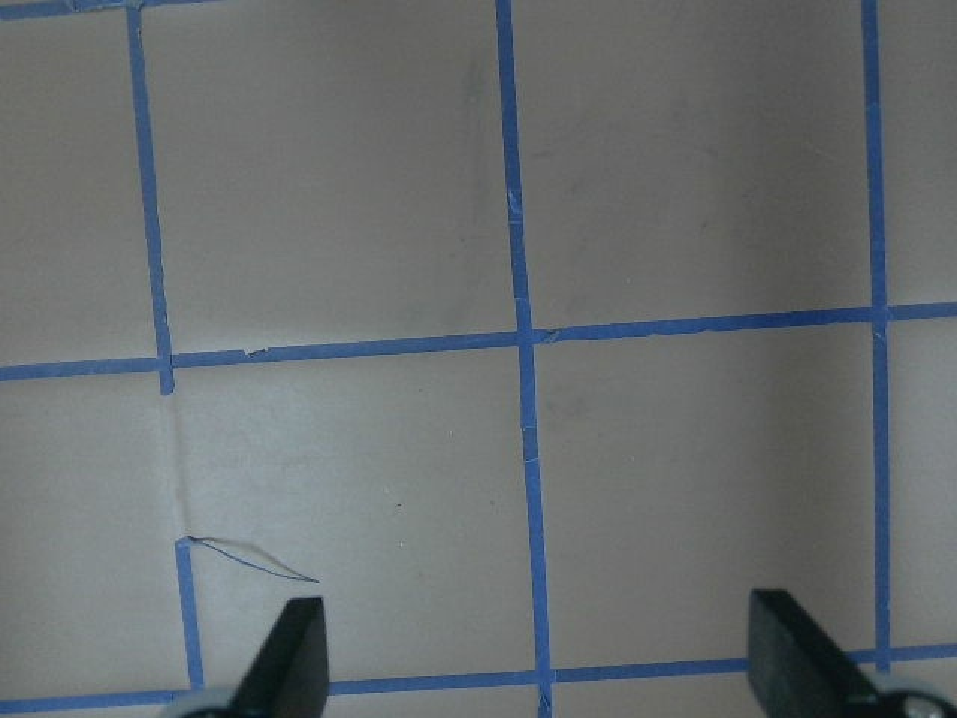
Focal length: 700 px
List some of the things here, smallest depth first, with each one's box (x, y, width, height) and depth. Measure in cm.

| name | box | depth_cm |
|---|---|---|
| blue tape | [496, 0, 59, 718] | 46.1 |
| blue tape | [888, 302, 69, 20] | 46.6 |
| blue tape | [0, 358, 157, 23] | 47.7 |
| blue tape | [175, 538, 30, 152] | 48.8 |
| blue tape | [556, 658, 192, 24] | 49.0 |
| blue tape | [330, 672, 208, 24] | 49.3 |

